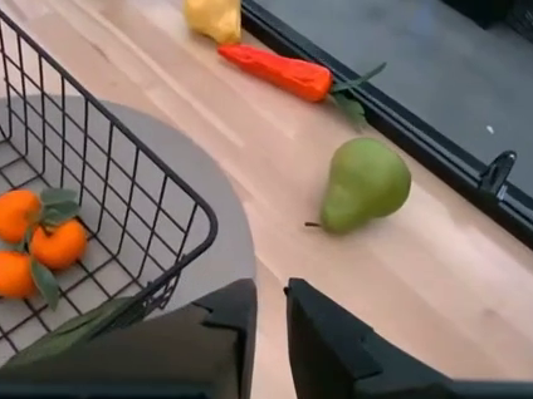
Viewing this image upside down (turned, not mirrored), which side of the green pear is the orange at (58, 245) on, left or right? -> right
After a vertical flip of this frame, where would the orange at (58, 245) appear: left or right? -> left
Starting from the middle of the photo, should the arm slide left or right to touch the green pear? -> right
